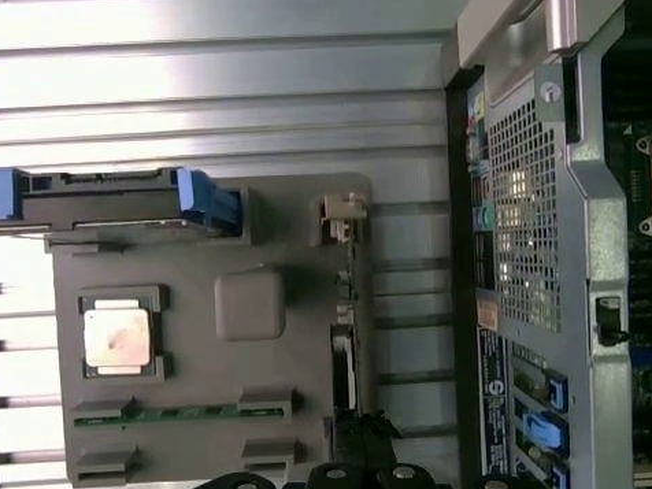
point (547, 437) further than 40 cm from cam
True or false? False
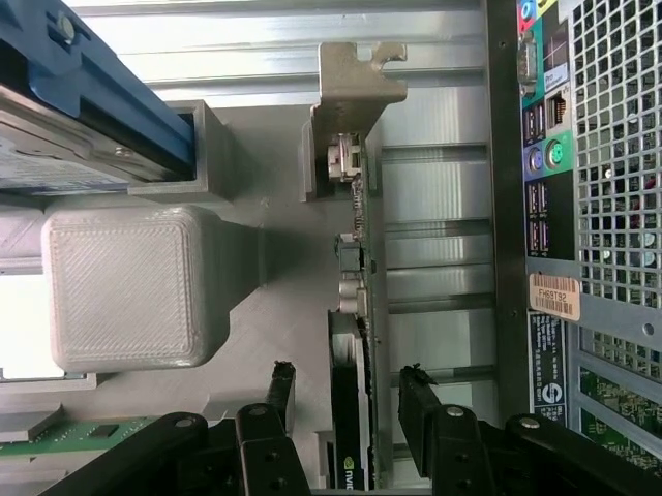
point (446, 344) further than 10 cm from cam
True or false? True
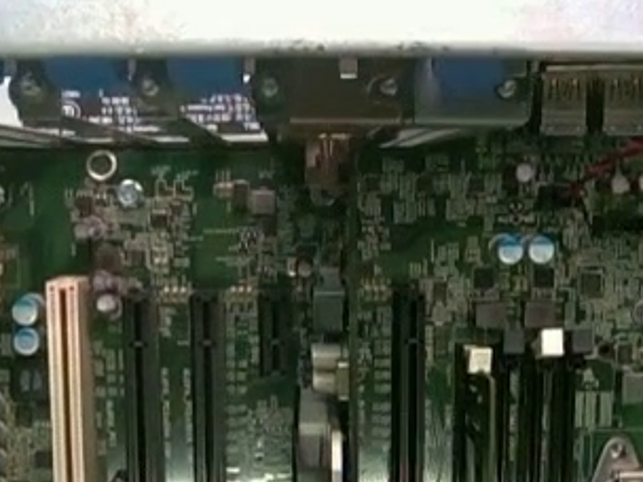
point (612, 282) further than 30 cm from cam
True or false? False
